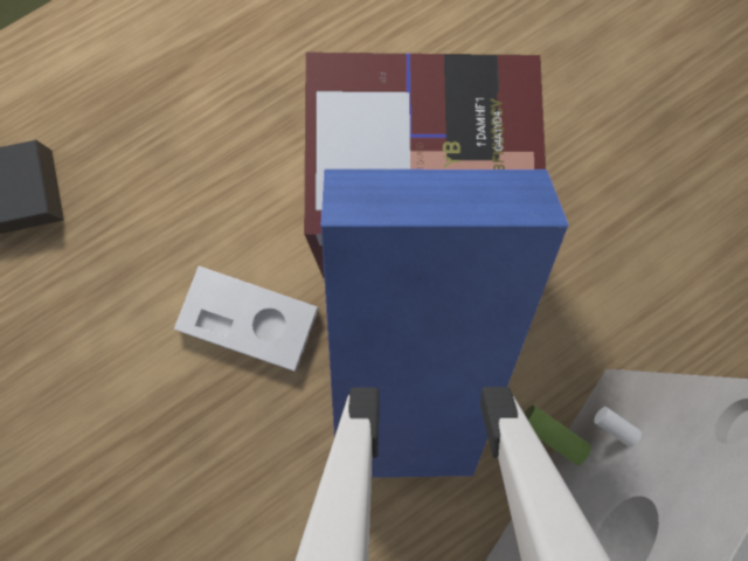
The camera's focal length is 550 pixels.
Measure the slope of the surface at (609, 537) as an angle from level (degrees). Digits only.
8
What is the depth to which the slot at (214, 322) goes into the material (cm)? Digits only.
0.6
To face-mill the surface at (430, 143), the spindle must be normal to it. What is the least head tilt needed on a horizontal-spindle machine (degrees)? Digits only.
90
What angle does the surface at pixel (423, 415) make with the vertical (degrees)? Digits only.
35
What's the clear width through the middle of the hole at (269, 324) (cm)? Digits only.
2.2
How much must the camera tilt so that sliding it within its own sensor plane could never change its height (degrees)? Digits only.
8
